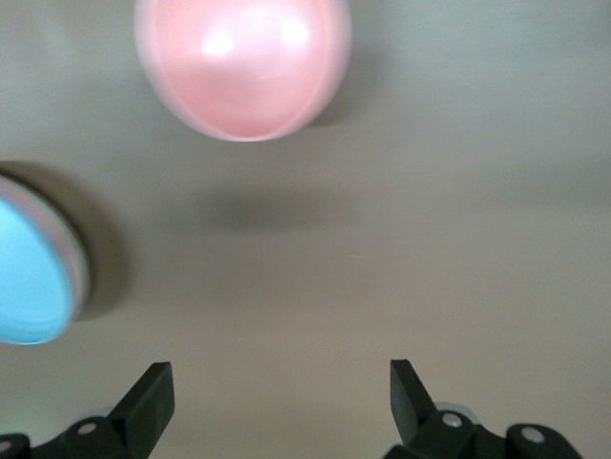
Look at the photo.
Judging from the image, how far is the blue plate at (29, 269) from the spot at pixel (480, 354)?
Looks like 0.495 meters.

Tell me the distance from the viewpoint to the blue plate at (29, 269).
That's 0.390 meters.

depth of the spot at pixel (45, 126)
I'd estimate 0.352 meters.

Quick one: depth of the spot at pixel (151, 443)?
Approximately 0.128 meters.

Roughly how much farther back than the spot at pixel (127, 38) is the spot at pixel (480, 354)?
Estimated 0.092 meters.

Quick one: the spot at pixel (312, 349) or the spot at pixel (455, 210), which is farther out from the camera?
The spot at pixel (312, 349), it's more distant.

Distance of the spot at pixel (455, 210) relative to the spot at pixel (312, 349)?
About 0.222 meters.

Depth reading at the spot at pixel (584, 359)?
Roughly 0.387 meters from the viewpoint.

